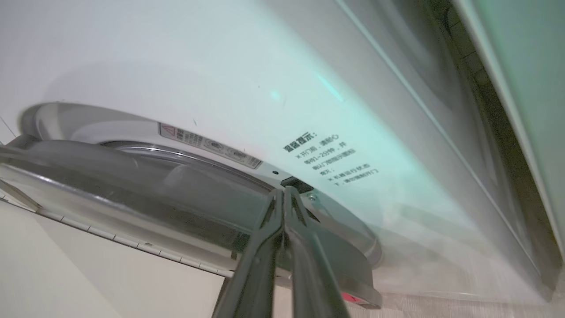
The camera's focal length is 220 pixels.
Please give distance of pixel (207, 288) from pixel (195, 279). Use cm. The distance is about 3.3 cm.
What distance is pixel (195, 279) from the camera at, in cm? Roughly 46.0 cm from the viewpoint.
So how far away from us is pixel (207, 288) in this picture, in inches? It's about 18.4 in away.
